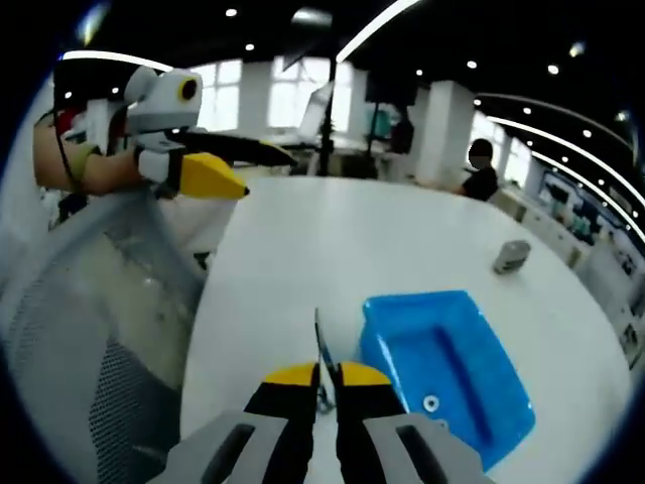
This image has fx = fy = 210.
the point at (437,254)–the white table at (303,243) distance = 243 millimetres.
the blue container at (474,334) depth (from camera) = 165 millimetres.
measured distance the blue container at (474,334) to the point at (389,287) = 127 millimetres.
